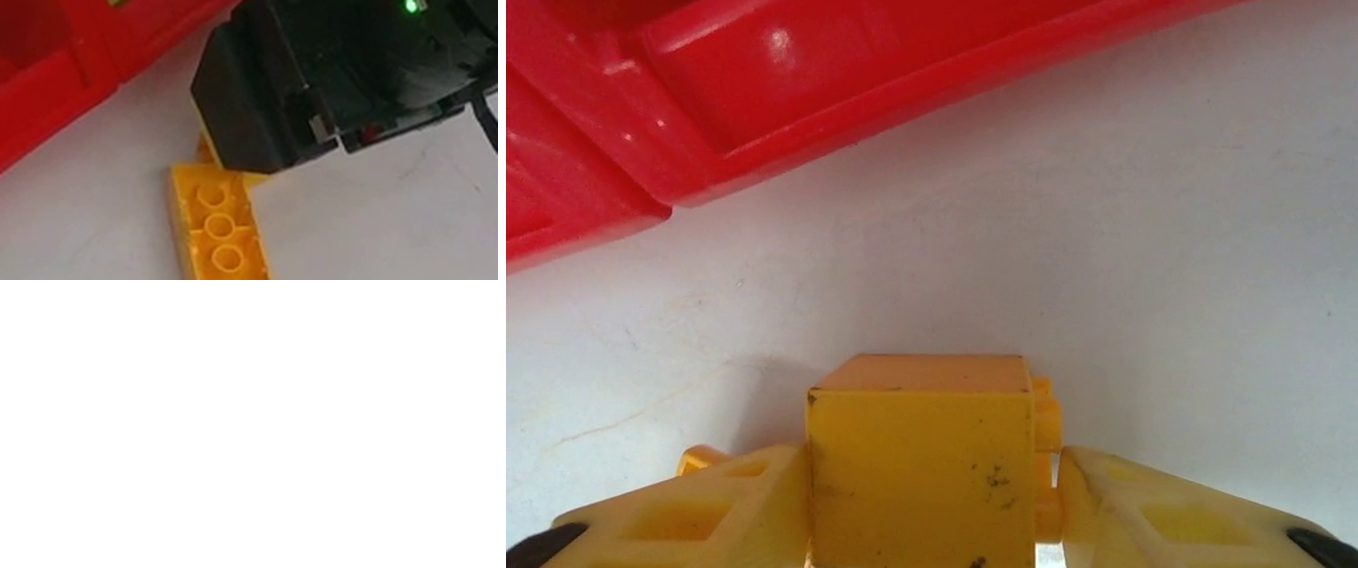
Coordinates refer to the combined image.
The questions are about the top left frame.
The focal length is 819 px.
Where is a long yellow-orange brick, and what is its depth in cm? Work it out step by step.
Position in the image: (219, 226)
Endpoints: (177, 238), (254, 220)
Size in the image = √((254 − 177)² + (238 − 220)²) = 79 px
Real size ≈ 3.3 cm
Distance from the camera = focal length × real size / size in the image = 819 × 3.3 / 79 = 34.2 cm
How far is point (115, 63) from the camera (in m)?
0.348
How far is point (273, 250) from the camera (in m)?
0.375
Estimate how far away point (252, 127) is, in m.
0.309
